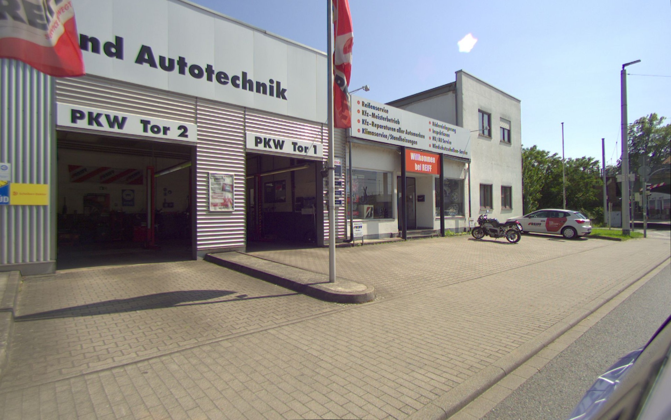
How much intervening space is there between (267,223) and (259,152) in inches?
282

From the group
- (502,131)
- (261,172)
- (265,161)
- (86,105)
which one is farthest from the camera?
(502,131)

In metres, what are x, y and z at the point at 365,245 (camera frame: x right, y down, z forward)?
(1.25, 1.38, 12.74)

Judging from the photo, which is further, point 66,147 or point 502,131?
point 502,131

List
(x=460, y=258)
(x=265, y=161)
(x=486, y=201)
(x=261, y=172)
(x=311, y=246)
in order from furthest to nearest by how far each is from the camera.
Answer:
(x=486, y=201), (x=265, y=161), (x=261, y=172), (x=311, y=246), (x=460, y=258)

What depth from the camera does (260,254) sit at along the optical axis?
34.5ft

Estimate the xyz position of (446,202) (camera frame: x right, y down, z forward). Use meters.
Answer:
(6.58, -0.19, 19.70)

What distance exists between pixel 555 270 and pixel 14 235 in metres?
12.0

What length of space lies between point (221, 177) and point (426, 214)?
1093 cm

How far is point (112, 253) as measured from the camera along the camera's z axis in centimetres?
1132

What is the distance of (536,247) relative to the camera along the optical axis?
42.9 feet

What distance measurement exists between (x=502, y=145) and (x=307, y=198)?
1458cm

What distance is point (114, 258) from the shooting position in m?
9.97

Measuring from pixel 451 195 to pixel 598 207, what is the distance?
3418 centimetres

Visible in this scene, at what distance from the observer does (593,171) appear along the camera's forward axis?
131 ft

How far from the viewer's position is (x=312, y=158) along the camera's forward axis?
12.0 meters

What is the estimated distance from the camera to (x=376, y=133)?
45.3 feet

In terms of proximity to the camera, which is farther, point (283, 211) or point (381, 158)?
point (283, 211)

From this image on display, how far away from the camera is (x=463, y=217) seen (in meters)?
18.7

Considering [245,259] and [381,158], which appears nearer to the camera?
[245,259]

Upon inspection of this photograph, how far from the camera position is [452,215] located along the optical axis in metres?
18.1

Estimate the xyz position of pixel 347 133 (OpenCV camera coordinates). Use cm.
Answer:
(61, -260, 1304)

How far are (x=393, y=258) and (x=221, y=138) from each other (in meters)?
5.90
